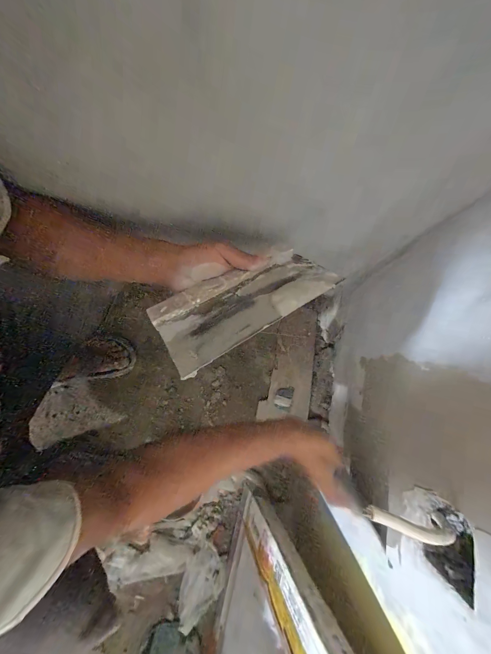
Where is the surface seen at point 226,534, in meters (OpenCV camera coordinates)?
(-0.048, 0.534, 0.620)

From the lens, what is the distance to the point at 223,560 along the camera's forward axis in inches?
23.63

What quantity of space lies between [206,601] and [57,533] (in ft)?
1.982

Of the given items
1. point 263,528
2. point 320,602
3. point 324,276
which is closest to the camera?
point 324,276

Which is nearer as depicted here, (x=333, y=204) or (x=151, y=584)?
(x=333, y=204)

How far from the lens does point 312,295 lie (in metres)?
0.247

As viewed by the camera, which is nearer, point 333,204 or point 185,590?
point 333,204

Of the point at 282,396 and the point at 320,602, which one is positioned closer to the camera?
the point at 320,602

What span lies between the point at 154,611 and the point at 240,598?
24.3 centimetres

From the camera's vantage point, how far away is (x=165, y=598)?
60.5cm

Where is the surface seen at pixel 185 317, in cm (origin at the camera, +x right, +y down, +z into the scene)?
(-6.8, -1.0, 27.2)

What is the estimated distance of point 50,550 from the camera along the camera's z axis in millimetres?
197

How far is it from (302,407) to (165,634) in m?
0.638

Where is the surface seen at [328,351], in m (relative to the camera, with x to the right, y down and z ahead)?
(0.221, 0.065, 0.647)

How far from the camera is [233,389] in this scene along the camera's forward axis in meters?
0.689

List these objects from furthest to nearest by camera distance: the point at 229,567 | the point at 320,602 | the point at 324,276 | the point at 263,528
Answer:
the point at 229,567 → the point at 263,528 → the point at 320,602 → the point at 324,276

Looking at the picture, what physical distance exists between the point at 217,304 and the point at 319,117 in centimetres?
18.2

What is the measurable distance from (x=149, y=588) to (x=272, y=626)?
16.33 inches

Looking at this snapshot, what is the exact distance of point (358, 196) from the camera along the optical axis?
0.257 metres

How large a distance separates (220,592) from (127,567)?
0.245 metres

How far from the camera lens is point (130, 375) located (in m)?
0.682

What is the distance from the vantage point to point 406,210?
0.835ft

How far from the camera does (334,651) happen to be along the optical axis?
0.285 meters
